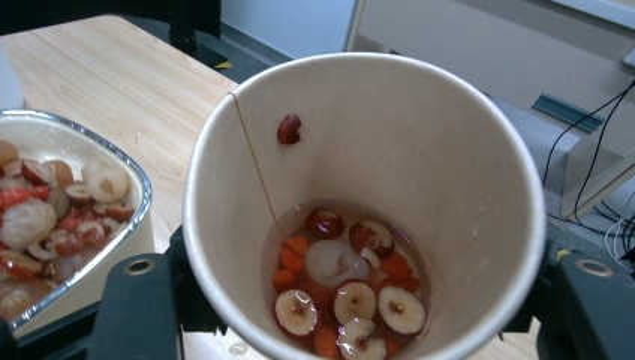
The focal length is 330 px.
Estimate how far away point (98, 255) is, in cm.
15.4
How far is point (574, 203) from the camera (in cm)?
131.6
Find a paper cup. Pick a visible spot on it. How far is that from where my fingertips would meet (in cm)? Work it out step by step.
Where the fingertips would meet: pixel (342, 198), depth: about 11.2 cm
Paper cup: pixel (479, 186), depth: about 8.8 cm
Ahead = object depth - fingertip depth = 8.8 - 11.2 = -2.4 cm
Right of the fingertips: about 3.6 cm
Down from the fingertips: about -0.5 cm
Distance = sqrt(ahead^2 + right^2 + down^2) = sqrt((-2.4)^2 + 3.6^2 + (-0.5)^2) = 4.4 cm
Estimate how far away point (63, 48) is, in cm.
48.5
